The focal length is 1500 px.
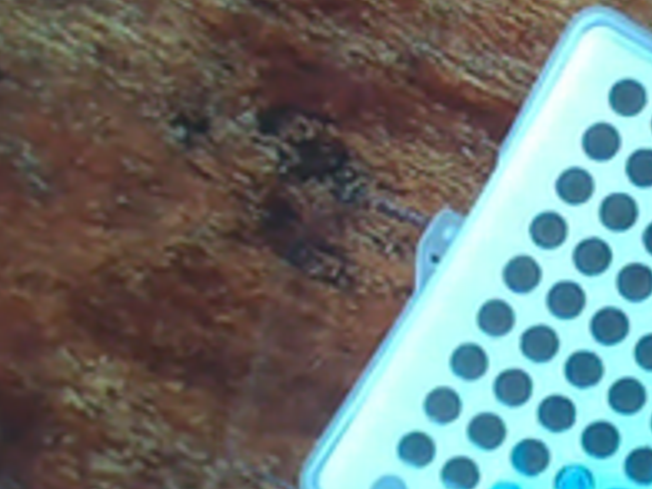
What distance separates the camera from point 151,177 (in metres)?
0.375

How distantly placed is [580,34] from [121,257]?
0.438ft

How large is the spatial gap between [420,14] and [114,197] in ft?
0.281

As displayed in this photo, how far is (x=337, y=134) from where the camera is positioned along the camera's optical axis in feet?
1.201

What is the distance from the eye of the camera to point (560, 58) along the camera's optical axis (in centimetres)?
30.2

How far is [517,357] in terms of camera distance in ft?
1.010

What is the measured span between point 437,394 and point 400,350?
1.2cm

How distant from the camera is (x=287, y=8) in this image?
1.196 feet

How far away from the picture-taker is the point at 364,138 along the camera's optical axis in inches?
14.37

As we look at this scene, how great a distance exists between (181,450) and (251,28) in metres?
0.104

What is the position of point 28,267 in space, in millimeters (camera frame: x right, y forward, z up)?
(-70, 383, -5)

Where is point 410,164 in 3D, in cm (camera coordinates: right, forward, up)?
(2.0, 36.4, 1.9)

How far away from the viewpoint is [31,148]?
37.9 centimetres

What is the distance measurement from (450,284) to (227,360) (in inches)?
3.35

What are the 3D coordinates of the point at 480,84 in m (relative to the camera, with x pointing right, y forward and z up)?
(0.036, 0.358, 0.038)

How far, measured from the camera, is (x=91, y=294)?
1.249 ft

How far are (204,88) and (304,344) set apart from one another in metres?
0.066

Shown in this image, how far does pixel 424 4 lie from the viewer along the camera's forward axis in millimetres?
359
